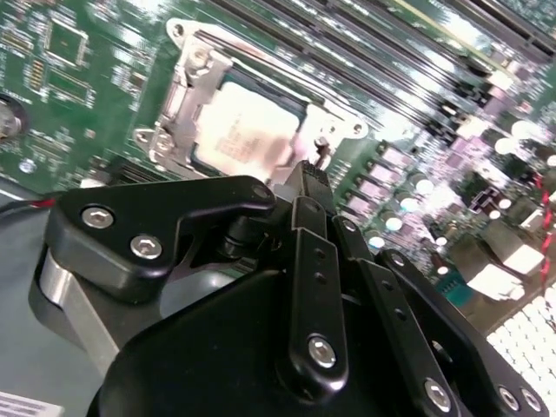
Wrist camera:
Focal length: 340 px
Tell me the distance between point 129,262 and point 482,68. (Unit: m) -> Somewhere around 0.151 metres.
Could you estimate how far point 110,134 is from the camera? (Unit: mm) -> 177 millimetres or so.
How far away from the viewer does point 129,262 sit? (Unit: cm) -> It's roughly 6.8 centimetres from the lens.
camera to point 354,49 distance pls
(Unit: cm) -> Point 354,49 sits about 15.0 centimetres away.
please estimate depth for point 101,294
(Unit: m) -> Point 101,294 sits about 0.071 metres away.
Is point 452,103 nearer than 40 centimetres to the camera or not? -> Yes.
